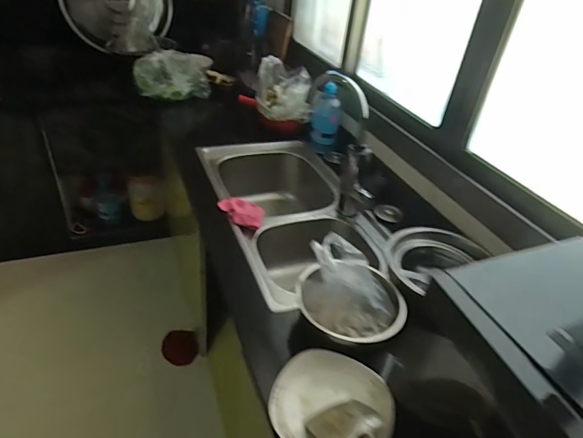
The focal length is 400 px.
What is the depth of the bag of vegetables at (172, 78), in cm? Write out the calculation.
Endpoints: (132, 72), (207, 77)
Real span ≈ 31.8 cm
Apparent span = √((207 − 132)² + (77 − 72)²) = 75 px
Depth = focal length × real span / apparent span = 400 × 31.8 / 75 = 169.6 cm
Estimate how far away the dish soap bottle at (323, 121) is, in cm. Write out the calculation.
Endpoints: (332, 81), (318, 153)
Real span ≈ 25.3 cm
Apparent span = √((332 − 318)² + (153 − 81)²) = 73 px
Depth = focal length × real span / apparent span = 400 × 25.3 / 73 = 138.6 cm
